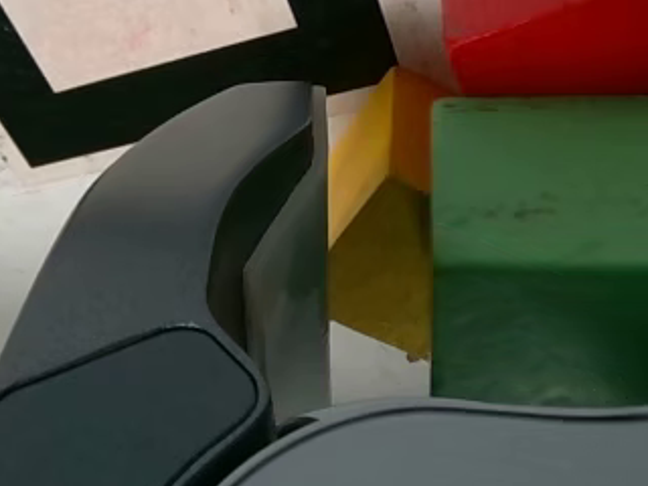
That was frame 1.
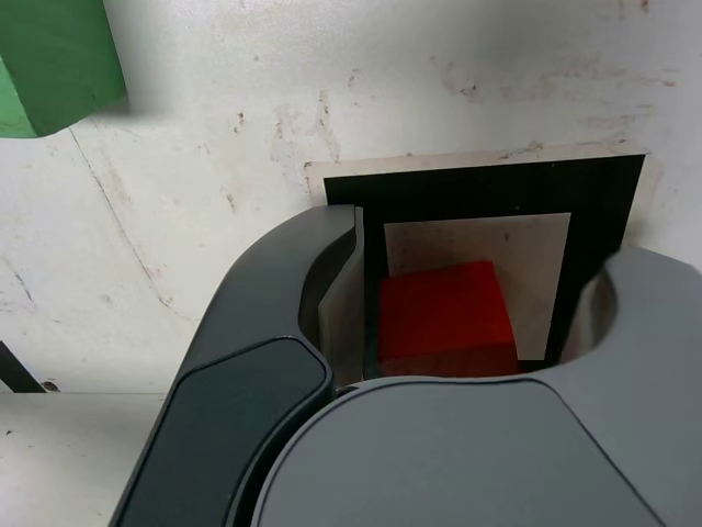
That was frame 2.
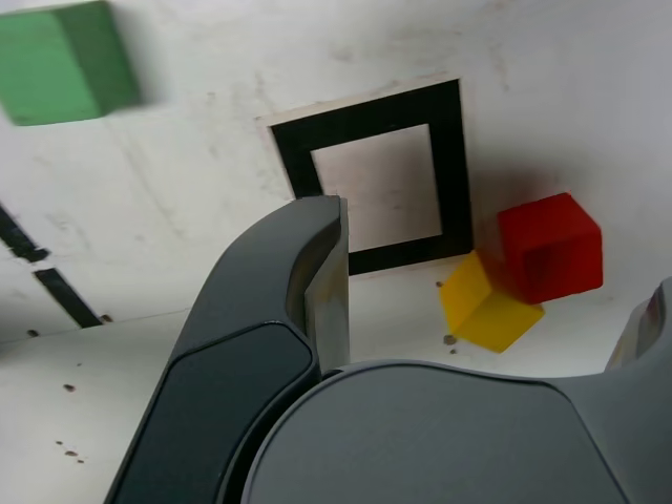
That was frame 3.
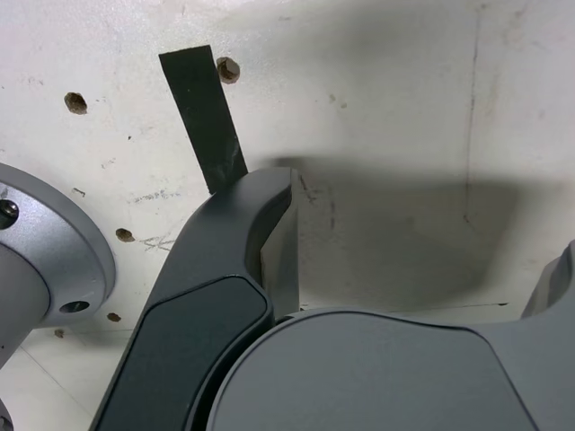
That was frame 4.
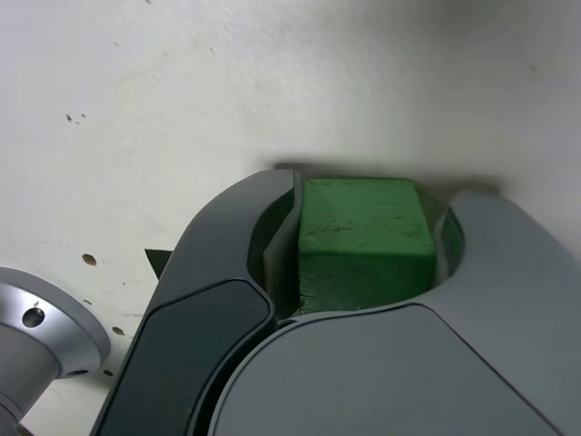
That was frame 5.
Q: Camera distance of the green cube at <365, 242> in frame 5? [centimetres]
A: 9.9
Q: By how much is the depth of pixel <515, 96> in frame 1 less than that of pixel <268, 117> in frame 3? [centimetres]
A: 7.0
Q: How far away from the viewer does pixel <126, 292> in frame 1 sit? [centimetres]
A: 8.1
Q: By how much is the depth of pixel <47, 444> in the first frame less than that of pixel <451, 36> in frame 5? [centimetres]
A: 2.7
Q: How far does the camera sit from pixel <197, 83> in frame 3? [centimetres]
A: 19.6
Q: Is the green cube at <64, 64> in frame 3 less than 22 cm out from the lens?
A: yes
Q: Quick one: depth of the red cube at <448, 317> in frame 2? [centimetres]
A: 13.4
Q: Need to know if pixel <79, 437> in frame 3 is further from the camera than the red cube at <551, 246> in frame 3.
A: yes
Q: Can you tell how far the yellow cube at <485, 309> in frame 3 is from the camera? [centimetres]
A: 23.1
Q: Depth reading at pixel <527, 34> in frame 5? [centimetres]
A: 9.1
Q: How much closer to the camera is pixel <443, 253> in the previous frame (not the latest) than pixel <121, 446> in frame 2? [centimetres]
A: 8.3
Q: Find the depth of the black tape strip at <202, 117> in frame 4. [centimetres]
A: 13.6
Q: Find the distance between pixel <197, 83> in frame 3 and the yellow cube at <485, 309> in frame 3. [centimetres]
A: 19.2
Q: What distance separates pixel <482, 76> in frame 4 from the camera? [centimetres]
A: 12.3
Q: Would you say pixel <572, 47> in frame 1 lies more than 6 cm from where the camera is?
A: yes
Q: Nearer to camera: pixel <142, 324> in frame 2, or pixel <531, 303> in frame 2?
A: pixel <531, 303> in frame 2
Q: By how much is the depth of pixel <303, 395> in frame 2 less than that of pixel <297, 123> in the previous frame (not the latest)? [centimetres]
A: 6.9
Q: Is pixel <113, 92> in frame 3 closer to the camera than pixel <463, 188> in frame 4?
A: no
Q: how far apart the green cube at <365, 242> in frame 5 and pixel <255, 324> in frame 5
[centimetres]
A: 4.4
